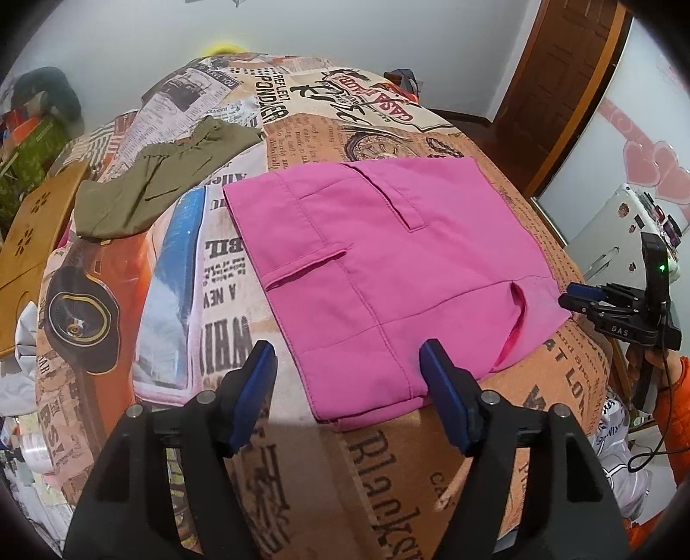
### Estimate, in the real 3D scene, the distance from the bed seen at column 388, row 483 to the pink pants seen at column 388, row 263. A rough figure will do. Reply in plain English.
Straight-line distance, the bed seen at column 388, row 483 to the pink pants seen at column 388, row 263: 11 centimeters.

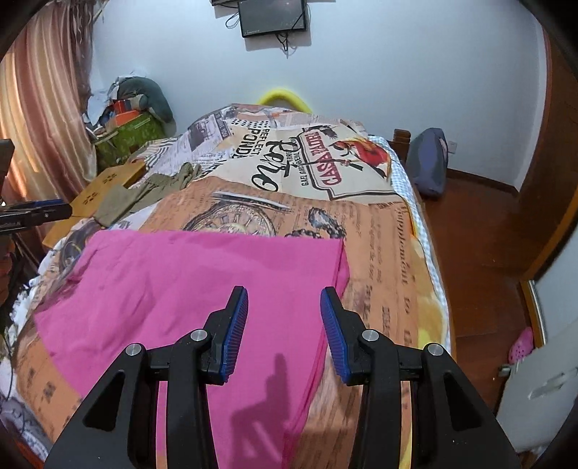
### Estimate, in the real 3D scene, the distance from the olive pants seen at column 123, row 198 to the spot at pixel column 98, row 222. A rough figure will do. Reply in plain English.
Straight-line distance, the olive pants seen at column 123, row 198 to the spot at pixel column 98, row 222: 11 centimeters.

